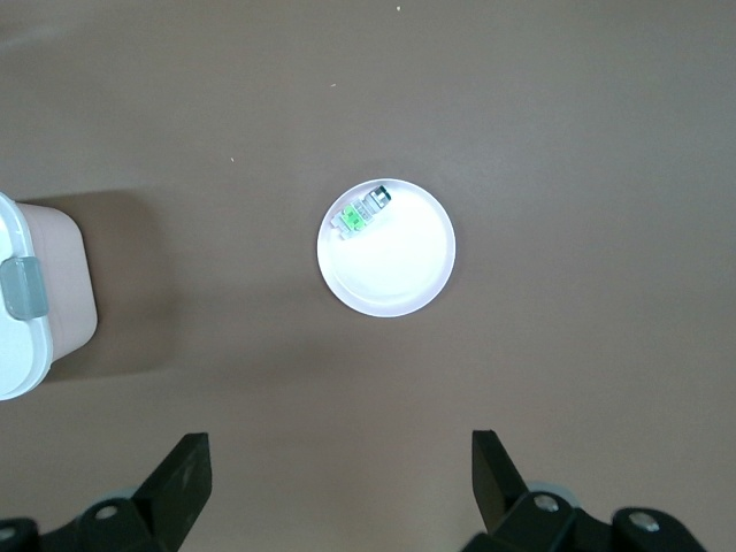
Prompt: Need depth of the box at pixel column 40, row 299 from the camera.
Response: About 0.473 metres

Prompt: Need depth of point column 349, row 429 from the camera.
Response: About 0.644 metres

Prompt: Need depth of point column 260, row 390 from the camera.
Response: About 0.638 metres

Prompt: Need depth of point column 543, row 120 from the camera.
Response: About 0.592 metres

